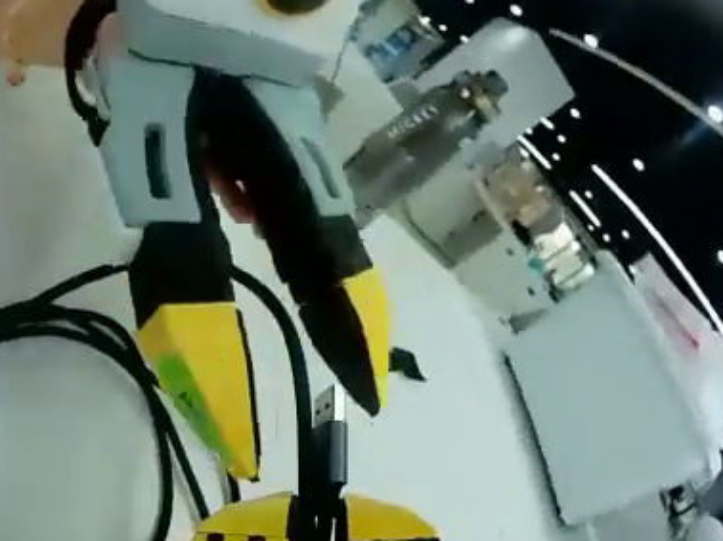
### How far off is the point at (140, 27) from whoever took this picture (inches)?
Around 3.7 inches.

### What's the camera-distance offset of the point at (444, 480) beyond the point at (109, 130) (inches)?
Roughly 8.9 inches.

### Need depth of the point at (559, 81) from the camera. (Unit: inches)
Roughly 169.7 inches from the viewpoint.

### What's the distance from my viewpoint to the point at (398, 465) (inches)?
It's about 11.2 inches away.

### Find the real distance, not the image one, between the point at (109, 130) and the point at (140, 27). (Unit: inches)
Around 1.4 inches, point to point.

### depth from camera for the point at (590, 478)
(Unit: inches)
I'd say 19.5 inches.

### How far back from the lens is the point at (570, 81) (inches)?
The depth is 172.4 inches.

